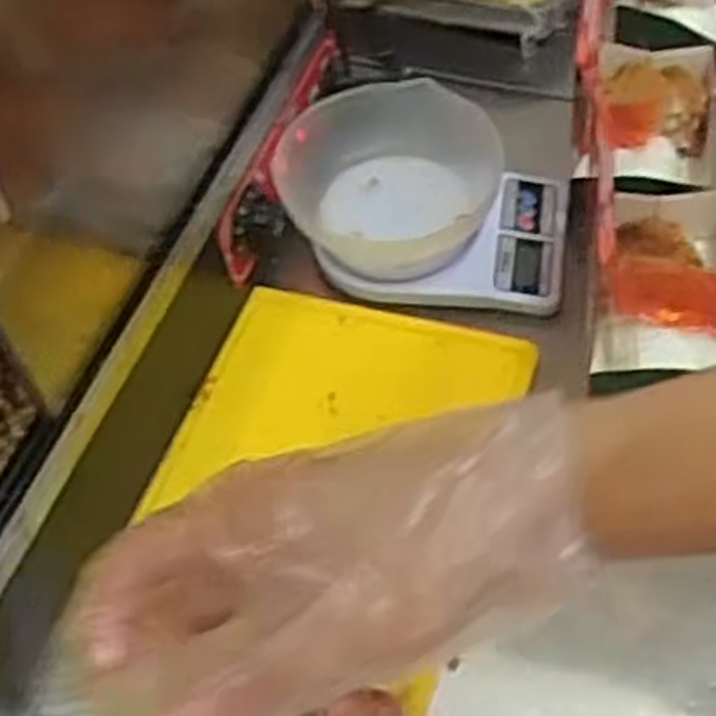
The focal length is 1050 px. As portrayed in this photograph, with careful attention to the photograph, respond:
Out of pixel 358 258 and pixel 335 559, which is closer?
pixel 335 559

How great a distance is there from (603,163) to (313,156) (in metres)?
0.229

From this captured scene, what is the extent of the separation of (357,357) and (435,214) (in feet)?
0.482

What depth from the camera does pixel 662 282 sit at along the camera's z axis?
2.486 feet

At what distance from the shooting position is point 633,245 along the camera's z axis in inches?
31.30

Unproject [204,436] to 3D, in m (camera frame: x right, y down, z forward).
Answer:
(-0.107, 0.057, 0.758)

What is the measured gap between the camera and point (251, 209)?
77.6 centimetres

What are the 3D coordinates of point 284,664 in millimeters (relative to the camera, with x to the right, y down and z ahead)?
(-18, 76, 257)

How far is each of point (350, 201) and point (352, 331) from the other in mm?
108

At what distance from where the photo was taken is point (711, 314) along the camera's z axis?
72.7 cm

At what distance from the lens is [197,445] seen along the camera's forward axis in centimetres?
75.5

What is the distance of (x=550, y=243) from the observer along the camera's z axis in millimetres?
832

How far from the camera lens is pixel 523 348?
2.531ft

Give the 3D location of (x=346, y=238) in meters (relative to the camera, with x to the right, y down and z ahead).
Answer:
(-0.006, -0.088, 0.794)

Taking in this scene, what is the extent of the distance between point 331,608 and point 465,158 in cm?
66.0

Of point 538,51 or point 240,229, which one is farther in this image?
point 538,51

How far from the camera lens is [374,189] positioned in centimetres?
84.7

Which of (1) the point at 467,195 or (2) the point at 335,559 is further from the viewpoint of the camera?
(1) the point at 467,195

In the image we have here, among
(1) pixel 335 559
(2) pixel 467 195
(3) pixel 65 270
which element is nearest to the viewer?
(1) pixel 335 559

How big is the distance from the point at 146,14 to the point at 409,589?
2.160 ft

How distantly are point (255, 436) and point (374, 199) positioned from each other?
219 mm

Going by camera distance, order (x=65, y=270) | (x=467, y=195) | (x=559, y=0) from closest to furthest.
(x=65, y=270), (x=467, y=195), (x=559, y=0)

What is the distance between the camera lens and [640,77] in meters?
0.907
